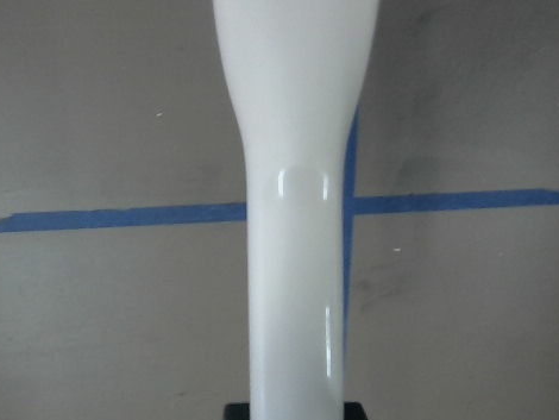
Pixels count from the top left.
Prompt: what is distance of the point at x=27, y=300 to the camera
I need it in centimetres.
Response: 28.8 cm

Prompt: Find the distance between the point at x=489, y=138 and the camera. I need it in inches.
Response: 12.0 in

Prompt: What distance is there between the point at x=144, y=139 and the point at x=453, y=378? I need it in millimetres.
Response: 238 mm

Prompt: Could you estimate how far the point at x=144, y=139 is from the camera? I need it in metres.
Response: 0.275 m

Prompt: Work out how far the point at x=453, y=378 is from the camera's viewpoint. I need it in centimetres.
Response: 34.7 cm

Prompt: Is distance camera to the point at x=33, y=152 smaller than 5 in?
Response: nope

